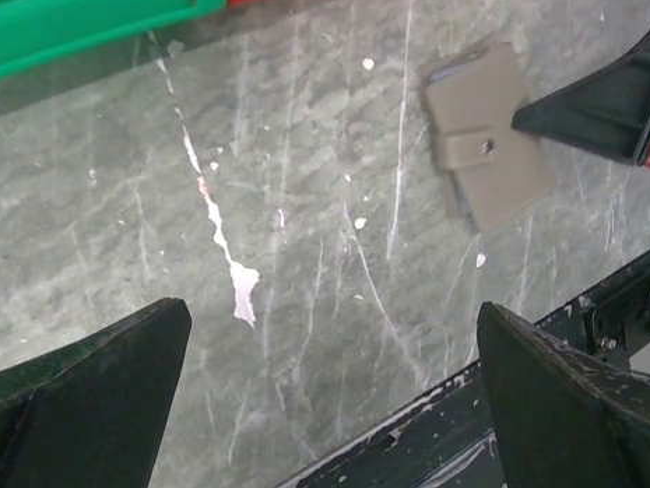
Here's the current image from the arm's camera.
**Question:** What's the camera's distance to the point at (196,214) (cm)?
**Answer:** 28.9 cm

**Question:** Give me the depth of the point at (501,150). (Unit: cm)
**Answer:** 37.3 cm

**Question:** Determine whether the point at (87,474) or the point at (126,158) is closer to the camera.
**Answer:** The point at (87,474)

**Question:** Measured from the camera, is the point at (132,123) farther than the point at (222,455)? (yes/no)
**Answer:** No

**Question:** Find the depth of the point at (635,453). (Unit: cm)
**Answer:** 7.1 cm

**Question:** Compute the norm of the vector from the point at (132,123) to the point at (196,214). (Unit: cm)
**Answer:** 5.4 cm

